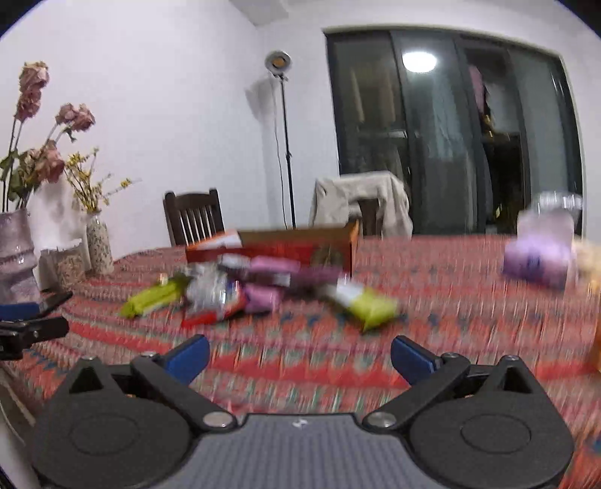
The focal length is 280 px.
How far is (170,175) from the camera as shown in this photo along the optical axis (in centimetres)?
112.0

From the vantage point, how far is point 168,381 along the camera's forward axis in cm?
6.8

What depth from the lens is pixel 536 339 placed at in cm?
21.4

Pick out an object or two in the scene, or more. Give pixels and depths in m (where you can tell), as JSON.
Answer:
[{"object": "open red cardboard box", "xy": [285, 244]}, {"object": "red-and-silver bag", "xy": [213, 297], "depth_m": 0.346}, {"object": "green packet", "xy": [154, 298], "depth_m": 0.403}]

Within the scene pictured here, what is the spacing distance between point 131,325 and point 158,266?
398mm

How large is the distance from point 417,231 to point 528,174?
116.5 cm

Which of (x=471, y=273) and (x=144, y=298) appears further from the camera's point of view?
(x=471, y=273)

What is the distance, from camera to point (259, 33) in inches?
71.40

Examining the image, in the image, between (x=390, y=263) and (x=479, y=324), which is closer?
(x=479, y=324)

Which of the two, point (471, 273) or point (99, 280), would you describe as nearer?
point (471, 273)

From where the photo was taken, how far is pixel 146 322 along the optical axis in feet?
1.170

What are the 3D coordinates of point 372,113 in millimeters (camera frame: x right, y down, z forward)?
(626, -1402, 2137)

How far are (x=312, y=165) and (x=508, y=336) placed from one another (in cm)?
201.4

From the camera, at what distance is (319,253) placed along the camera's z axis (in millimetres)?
456

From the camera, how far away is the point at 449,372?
7.3cm

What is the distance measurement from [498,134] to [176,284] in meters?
3.277

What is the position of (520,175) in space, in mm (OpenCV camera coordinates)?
(2885, -1271, 2688)

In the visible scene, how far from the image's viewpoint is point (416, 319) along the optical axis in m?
0.305
